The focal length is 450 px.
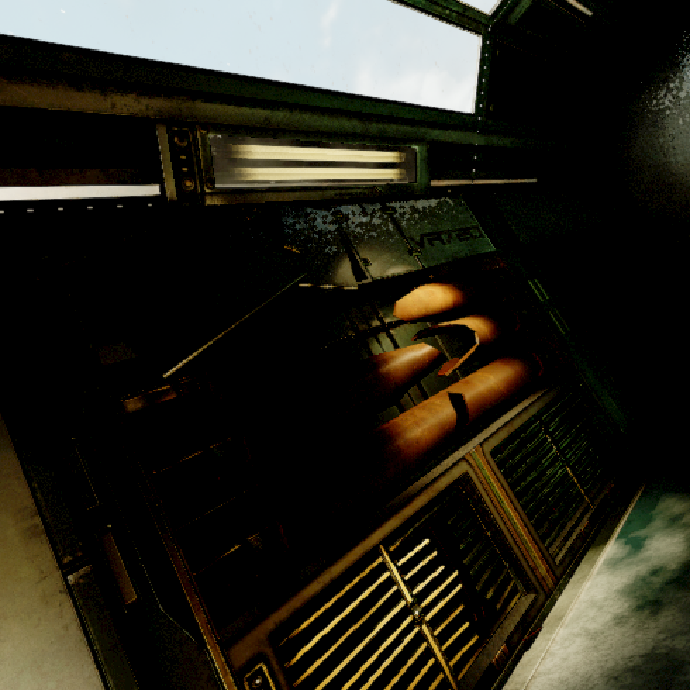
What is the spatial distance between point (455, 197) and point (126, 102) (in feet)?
8.66

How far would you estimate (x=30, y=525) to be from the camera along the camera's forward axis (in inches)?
55.1

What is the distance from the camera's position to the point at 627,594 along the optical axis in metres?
2.09

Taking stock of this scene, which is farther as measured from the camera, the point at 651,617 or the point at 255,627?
the point at 651,617

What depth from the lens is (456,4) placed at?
3.17 metres

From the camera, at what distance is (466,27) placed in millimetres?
3362

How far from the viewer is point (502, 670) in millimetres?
2034

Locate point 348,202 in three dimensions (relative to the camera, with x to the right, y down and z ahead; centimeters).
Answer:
(3, -97, 302)

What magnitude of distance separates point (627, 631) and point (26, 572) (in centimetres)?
223

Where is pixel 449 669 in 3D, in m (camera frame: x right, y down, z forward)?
(0.47, 1.42, 1.99)

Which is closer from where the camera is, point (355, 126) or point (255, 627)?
point (255, 627)

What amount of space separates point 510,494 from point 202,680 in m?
1.76

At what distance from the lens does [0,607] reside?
130cm

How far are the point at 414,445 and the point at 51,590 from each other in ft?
5.21

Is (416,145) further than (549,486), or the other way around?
(416,145)

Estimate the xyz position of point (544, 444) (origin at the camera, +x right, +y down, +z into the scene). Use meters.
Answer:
(1.43, 0.70, 3.15)

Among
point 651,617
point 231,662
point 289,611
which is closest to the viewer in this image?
point 231,662

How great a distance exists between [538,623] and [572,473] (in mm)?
1036

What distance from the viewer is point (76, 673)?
131 centimetres

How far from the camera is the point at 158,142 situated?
2.11 meters

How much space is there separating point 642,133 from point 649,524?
551 cm

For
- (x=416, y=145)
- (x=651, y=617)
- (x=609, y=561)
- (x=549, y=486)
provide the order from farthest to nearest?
(x=416, y=145) > (x=549, y=486) > (x=609, y=561) > (x=651, y=617)

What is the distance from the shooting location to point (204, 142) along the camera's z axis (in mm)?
2238
